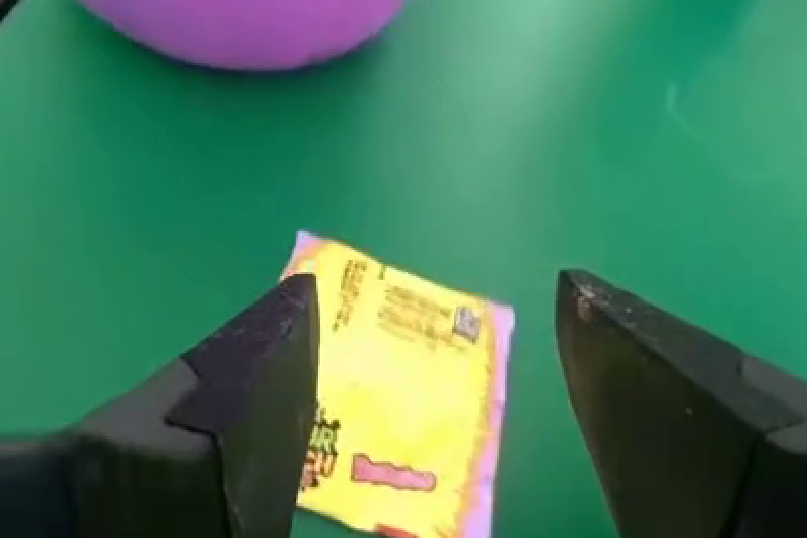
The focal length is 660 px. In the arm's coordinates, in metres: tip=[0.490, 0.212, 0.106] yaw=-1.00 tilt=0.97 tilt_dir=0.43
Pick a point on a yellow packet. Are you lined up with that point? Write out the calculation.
Yellow packet: at (398, 386)
Spot straight below the gripper: (345, 451)
Offset right in the image ~ 0.016 m
Offset up in the image ~ 0.019 m
Image right, in the arm's axes = (cos(yaw), sin(yaw)) = (cos(-1.00), sin(-1.00)) = (0.540, -0.841)
Image up, in the arm's axes = (-sin(yaw), cos(yaw)) = (0.841, 0.540)
Move = offset right * image right + offset up * image up = 0.016 * (0.540, -0.841) + 0.019 * (0.841, 0.540) = (0.025, -0.003) m
Target = tip + move = (0.490, 0.212) + (0.025, -0.003) = (0.515, 0.209) m
Length of the move = sqrt(0.025**2 + (-0.003)**2) = 0.025 m
Lined up (within 0.02 m)? 0.025 >= 0.02, so no
